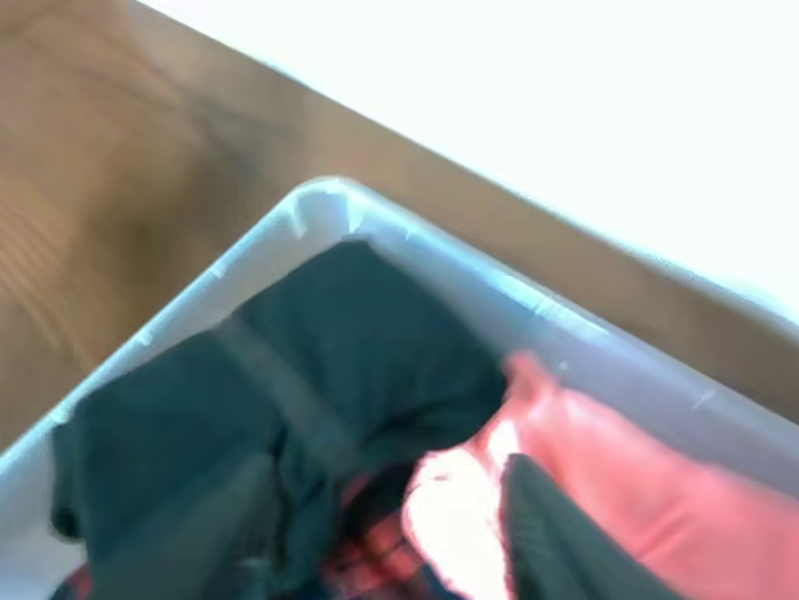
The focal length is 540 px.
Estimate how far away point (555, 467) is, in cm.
23.1
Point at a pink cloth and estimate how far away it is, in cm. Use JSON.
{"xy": [734, 542], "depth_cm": 22.1}
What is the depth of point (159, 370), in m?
0.260
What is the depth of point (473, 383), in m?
0.245
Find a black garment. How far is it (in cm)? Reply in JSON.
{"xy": [340, 381], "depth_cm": 25.3}
